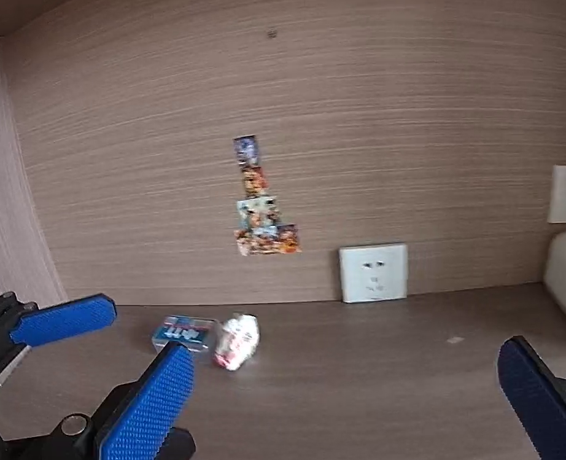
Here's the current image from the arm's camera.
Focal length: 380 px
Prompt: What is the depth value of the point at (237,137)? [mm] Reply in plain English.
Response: The distance between the lens and the point at (237,137) is 458 mm.

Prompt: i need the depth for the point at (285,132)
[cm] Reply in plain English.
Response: The point at (285,132) appears at a camera distance of 44.8 cm.

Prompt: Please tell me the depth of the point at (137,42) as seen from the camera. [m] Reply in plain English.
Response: Looking through the camera, the point at (137,42) is about 0.425 m away.

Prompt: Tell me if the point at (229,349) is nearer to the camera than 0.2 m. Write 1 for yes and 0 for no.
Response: 0

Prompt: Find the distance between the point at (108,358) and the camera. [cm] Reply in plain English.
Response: The point at (108,358) sits 46.8 cm from the camera.

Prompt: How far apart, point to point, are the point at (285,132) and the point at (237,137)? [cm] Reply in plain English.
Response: The distance separating the point at (285,132) and the point at (237,137) is roughly 6.0 cm.

